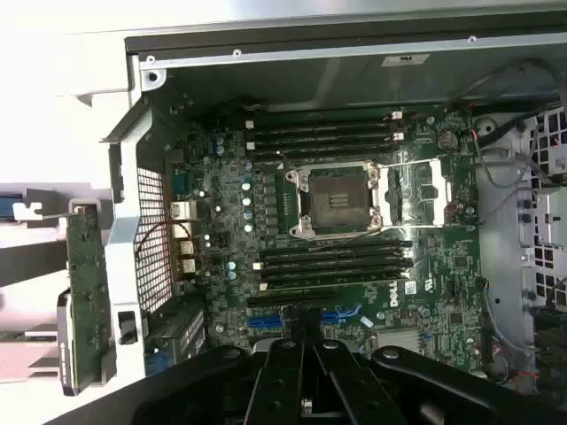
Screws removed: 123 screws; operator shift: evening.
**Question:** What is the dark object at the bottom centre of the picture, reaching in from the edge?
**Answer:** A black robotic gripper.

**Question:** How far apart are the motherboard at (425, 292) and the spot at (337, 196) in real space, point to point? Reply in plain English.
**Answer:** The real-world distance between the motherboard at (425, 292) and the spot at (337, 196) is approximately 13.5 centimeters.

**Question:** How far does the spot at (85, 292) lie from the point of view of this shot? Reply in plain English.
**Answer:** From the lens, the spot at (85, 292) is about 30.4 centimeters away.

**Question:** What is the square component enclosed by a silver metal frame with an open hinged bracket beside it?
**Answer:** It is a processor socket.

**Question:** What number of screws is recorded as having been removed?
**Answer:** 123 screws.

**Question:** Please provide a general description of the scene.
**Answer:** The photo looks down into an open metal computer case that holds a large green circuit board with slots, cables and connectors. A black gripper extends into the view from the bottom edge. To the left, outside the case, a separate circuit board is visible against a bright background.

